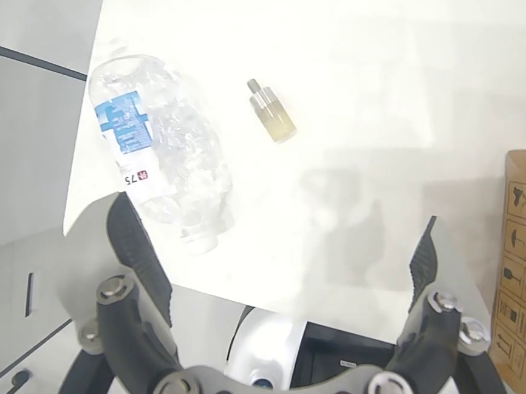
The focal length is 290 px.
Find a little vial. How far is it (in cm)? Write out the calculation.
Position in the image: (273, 116)
Edge pixels: (249, 80), (288, 138)
Apparent size = √((288 - 249)² + (138 - 80)²) = 70 px
True size ≈ 6.5 cm
Distance = focal length · true size / apparent size = 290 · 6.5 / 70 = 26.9 cm
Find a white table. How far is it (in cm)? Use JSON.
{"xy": [346, 8], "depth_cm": 26.8}
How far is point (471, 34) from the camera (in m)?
0.27
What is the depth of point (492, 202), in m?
0.29
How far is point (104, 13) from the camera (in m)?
0.27
